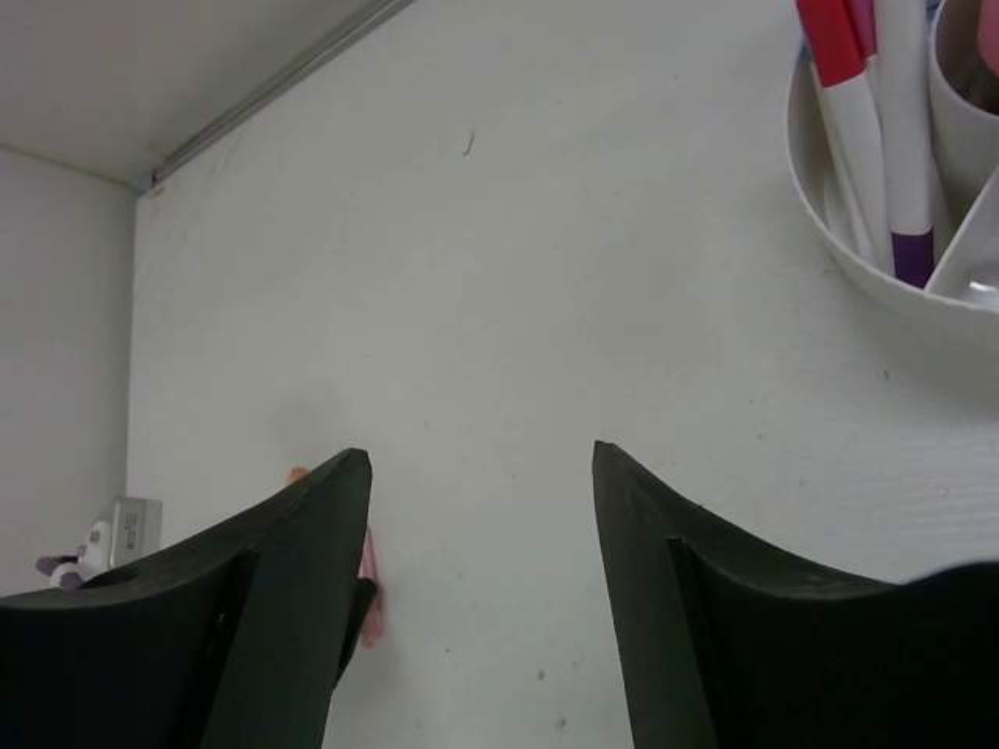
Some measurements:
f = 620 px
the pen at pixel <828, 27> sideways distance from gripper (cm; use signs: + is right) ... 10.7
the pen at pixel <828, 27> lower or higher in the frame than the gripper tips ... higher
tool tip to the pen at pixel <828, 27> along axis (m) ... 0.125
